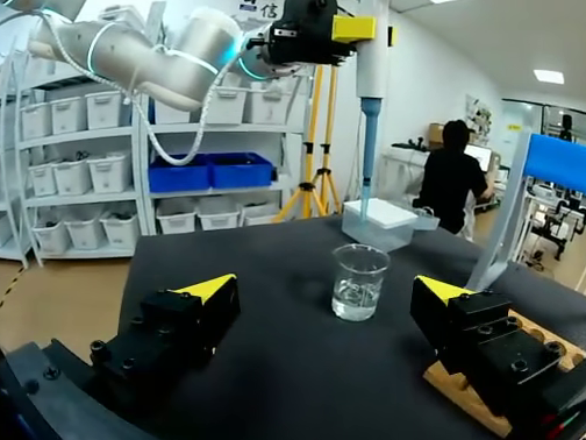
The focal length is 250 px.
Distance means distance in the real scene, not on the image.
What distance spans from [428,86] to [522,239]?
245.2 centimetres

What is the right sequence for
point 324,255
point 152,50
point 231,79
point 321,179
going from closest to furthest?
point 152,50, point 324,255, point 231,79, point 321,179

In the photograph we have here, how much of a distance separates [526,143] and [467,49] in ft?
13.731

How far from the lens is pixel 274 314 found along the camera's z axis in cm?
29.7

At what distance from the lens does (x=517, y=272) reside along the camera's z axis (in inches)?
12.92

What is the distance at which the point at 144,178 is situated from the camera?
137.7 centimetres

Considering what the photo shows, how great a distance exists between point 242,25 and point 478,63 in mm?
4173

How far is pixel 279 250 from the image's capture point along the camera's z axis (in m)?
0.448

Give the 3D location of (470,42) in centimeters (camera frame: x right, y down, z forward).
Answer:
(256.6, -260.3, 219.2)

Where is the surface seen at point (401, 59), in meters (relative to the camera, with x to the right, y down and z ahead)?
(1.276, -1.932, 2.299)

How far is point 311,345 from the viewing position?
25.1 cm

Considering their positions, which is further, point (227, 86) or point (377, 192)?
point (377, 192)

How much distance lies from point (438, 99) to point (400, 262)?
11.478ft

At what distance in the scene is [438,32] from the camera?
7.342ft

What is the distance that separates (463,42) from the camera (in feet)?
7.463

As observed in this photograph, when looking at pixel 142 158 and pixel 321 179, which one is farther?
pixel 321 179

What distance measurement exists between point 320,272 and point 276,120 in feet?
4.713

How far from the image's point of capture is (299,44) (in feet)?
0.742

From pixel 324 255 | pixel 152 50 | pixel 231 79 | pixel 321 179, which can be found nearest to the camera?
pixel 152 50

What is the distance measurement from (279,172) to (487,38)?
346.6 cm

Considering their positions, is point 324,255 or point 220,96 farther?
point 220,96

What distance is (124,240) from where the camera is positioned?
1472mm

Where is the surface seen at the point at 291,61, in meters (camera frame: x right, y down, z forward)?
(-0.008, -0.197, 0.262)
